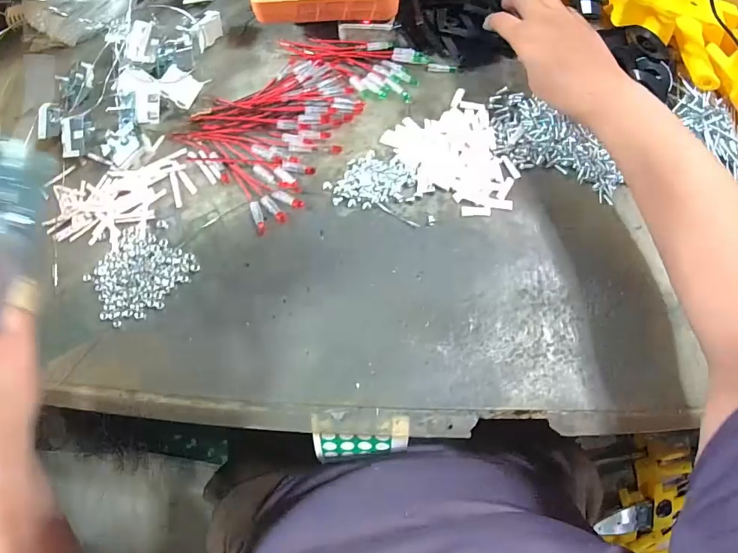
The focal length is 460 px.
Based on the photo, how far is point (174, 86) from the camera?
352 mm

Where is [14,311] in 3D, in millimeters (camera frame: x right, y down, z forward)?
(-215, 15, 220)

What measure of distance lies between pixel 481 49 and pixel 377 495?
16.03 inches

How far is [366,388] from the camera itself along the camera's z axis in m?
0.309

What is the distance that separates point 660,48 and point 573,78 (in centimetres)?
19.8

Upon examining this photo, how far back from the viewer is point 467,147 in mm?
359

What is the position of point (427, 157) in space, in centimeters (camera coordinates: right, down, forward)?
(4.6, -9.4, 35.3)

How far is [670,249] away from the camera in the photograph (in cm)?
26.3

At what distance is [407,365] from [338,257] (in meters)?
0.093

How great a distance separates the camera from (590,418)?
30.6 centimetres

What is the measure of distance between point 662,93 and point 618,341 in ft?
0.829

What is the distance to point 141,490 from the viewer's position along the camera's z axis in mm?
965

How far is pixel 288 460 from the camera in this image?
41.4 centimetres

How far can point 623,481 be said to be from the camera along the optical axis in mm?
955

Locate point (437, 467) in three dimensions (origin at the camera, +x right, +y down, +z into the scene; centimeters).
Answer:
(5.9, 15.8, 36.0)

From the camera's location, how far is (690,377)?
312 millimetres

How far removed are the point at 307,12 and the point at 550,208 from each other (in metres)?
0.264
